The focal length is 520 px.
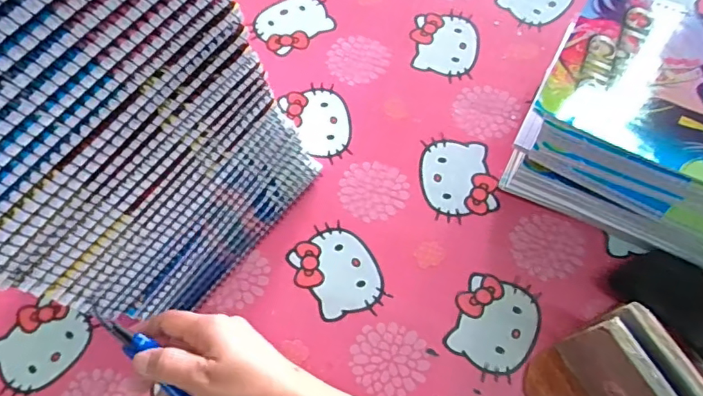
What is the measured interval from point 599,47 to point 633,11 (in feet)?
0.159

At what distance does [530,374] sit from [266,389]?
0.230 metres

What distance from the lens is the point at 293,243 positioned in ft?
1.592

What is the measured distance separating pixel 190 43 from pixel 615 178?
1.053 feet

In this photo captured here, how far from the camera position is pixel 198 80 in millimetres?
320

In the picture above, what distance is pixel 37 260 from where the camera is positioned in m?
0.300

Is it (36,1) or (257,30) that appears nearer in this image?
(36,1)

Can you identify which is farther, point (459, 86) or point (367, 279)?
point (459, 86)

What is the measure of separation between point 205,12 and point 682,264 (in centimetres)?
41.8

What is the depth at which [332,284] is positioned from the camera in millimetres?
468

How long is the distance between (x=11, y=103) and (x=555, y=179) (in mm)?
385

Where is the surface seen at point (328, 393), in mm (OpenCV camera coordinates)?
(-14, 123, 321)

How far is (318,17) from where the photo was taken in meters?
0.590

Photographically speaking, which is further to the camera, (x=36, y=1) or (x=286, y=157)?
(x=286, y=157)

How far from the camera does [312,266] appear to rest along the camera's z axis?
0.475 m

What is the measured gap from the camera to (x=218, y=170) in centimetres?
39.1

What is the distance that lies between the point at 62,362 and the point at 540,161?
0.446 metres

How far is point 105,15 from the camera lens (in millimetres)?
244

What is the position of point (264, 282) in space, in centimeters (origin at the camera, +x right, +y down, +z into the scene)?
(-7.9, 7.7, 47.6)

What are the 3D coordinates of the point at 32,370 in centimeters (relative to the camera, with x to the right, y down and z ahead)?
(-27.4, 15.0, 46.2)

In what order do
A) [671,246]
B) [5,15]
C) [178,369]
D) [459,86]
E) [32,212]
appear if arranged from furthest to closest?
1. [459,86]
2. [671,246]
3. [178,369]
4. [32,212]
5. [5,15]

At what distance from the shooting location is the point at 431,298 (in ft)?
1.493

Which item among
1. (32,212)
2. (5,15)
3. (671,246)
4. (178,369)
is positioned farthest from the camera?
(671,246)
